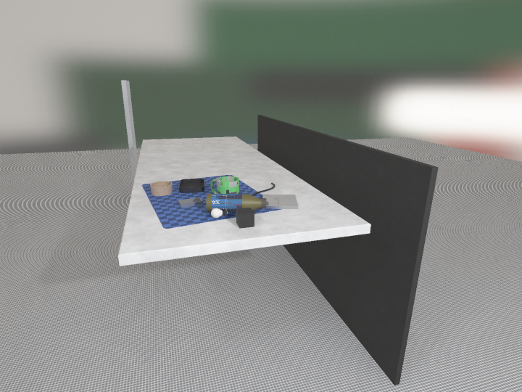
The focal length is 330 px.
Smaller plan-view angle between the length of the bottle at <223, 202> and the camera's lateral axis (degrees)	1
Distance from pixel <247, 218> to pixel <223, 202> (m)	0.112
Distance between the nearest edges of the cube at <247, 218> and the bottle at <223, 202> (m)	0.043
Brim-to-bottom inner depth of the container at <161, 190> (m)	0.024
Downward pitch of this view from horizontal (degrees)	18
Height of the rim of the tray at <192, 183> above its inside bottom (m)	0.016
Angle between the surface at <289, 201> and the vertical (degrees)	90
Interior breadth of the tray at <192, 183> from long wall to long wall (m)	0.083
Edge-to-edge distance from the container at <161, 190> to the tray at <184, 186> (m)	0.022
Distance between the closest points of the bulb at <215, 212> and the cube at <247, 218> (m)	0.042
